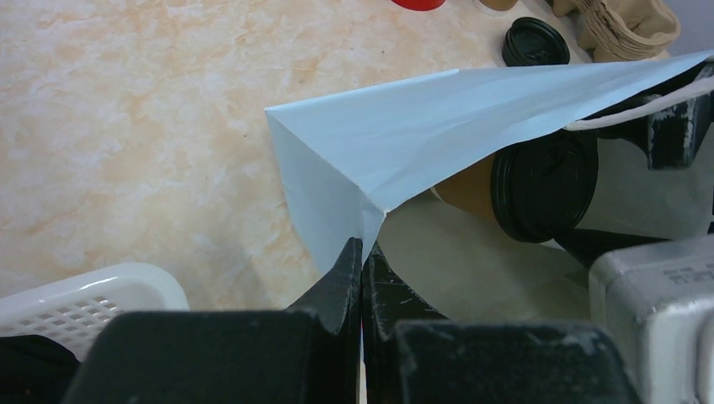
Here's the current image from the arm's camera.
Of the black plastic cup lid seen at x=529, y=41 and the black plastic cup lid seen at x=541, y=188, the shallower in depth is the black plastic cup lid seen at x=541, y=188.
